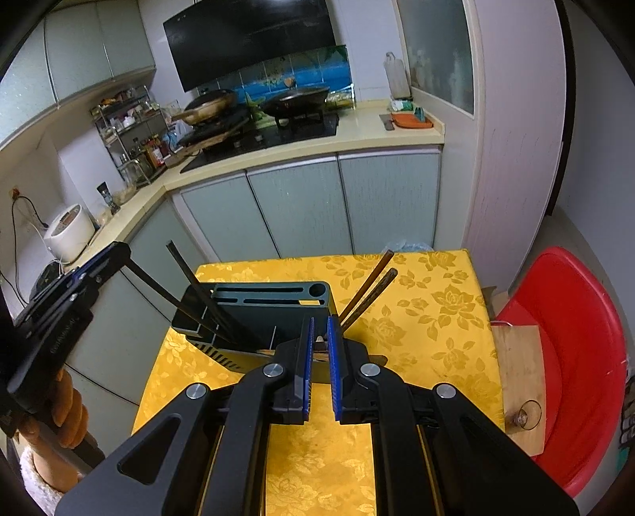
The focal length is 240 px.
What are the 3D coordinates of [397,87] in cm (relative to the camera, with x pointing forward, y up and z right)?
(91.0, 84.8, 39.1)

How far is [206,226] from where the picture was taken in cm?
111.7

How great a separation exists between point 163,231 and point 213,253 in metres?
0.340

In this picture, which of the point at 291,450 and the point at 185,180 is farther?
the point at 185,180

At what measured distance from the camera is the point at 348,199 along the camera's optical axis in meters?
0.938

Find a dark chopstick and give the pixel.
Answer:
[159, 292]

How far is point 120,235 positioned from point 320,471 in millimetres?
972

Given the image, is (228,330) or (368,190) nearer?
(228,330)

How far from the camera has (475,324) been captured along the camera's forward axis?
0.349 meters

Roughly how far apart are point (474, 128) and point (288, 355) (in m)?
0.665

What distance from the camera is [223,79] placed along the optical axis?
1.014 m

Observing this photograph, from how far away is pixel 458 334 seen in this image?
1.139 ft

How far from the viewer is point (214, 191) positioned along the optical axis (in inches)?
37.79

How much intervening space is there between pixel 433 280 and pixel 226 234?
99.1 centimetres

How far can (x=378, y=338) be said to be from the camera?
382mm

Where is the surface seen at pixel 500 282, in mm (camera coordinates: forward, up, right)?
(788, -75, 747)

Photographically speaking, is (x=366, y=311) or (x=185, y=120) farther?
(x=185, y=120)

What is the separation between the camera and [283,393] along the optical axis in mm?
71
